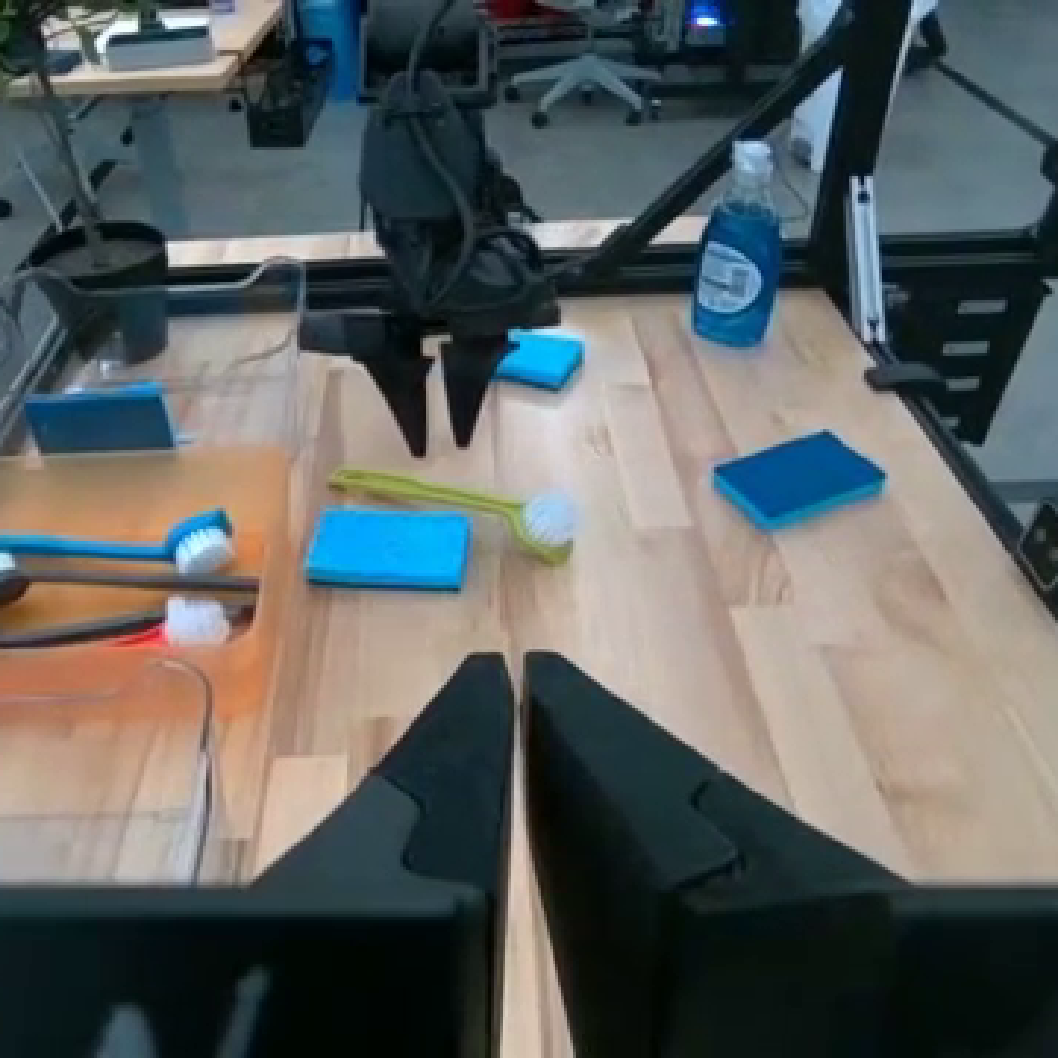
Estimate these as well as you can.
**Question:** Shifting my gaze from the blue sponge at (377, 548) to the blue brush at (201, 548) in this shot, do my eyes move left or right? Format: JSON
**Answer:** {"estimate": "left"}

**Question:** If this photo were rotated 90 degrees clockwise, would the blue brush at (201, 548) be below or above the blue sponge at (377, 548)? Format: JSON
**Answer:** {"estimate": "above"}

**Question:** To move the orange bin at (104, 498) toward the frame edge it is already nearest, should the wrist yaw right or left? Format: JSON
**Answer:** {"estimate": "right"}

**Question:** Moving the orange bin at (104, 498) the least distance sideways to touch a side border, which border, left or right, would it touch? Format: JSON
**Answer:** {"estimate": "left"}

